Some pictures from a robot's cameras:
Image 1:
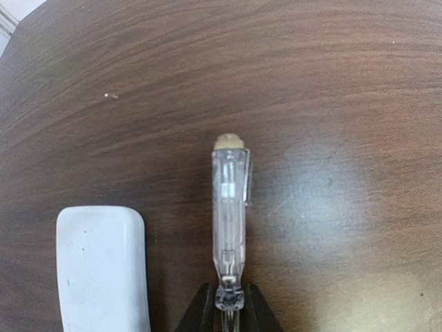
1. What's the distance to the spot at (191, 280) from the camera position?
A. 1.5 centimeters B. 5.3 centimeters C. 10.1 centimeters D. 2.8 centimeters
C
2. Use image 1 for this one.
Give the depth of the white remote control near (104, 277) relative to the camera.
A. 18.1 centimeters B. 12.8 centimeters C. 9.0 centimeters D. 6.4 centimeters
C
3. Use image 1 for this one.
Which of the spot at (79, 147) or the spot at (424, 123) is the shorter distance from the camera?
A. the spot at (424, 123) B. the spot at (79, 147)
A
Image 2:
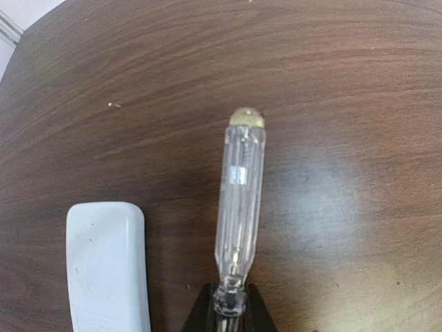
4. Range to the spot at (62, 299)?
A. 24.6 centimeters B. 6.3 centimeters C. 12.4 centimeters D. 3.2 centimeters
C
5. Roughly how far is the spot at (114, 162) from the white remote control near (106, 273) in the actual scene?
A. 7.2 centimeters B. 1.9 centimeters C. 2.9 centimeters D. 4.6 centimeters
A
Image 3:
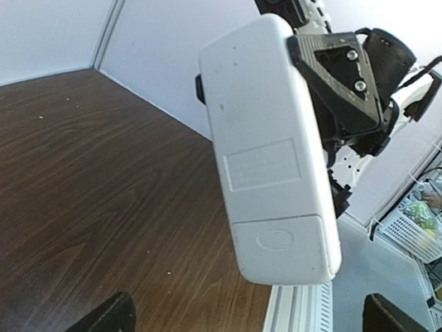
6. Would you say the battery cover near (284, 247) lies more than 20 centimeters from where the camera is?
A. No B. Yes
A
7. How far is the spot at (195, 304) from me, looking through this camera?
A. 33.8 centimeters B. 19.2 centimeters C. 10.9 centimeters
A
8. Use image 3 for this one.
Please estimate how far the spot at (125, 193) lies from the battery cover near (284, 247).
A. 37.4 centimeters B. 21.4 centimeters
A
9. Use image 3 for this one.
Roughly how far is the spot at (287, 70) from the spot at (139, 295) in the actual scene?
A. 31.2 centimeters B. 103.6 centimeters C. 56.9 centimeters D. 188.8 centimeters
A
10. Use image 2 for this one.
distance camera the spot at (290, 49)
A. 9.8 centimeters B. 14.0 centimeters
B
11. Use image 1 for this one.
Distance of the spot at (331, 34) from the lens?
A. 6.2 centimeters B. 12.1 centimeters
B
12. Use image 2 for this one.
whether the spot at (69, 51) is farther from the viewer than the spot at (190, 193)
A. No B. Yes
B
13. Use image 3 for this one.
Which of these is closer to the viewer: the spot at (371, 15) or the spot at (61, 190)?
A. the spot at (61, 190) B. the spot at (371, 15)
A
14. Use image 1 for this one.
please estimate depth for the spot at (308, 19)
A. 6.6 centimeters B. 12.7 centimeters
B
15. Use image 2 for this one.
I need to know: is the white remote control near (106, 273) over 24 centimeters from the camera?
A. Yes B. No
B
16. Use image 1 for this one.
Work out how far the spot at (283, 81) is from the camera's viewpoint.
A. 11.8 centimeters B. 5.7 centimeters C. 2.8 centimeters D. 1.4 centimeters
A
